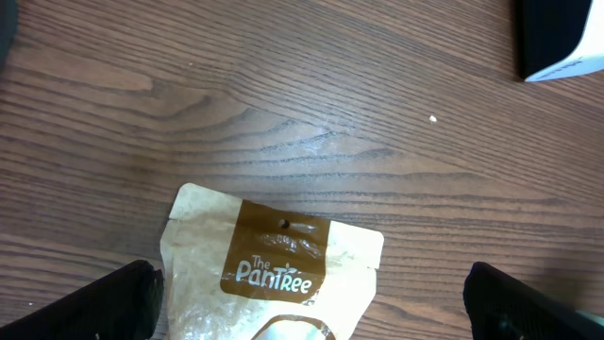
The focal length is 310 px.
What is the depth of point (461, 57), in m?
0.26
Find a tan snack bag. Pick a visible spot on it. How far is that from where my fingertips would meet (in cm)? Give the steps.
Where the fingertips would meet: pixel (300, 279), depth ≈ 9.5 cm
Tan snack bag: pixel (271, 268), depth ≈ 20.6 cm
Forward = object depth − fingertip depth = 20.6 − 9.5 = 11.1 cm
Right of the fingertips ≈ -2.1 cm
Down from the fingertips ≈ 3.2 cm
Straight-line distance = √(forward² + right² + down²) = √(11.1² + (-2.1)² + 3.2²) = 11.7 cm
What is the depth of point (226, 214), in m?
0.22
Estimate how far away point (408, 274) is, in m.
0.26
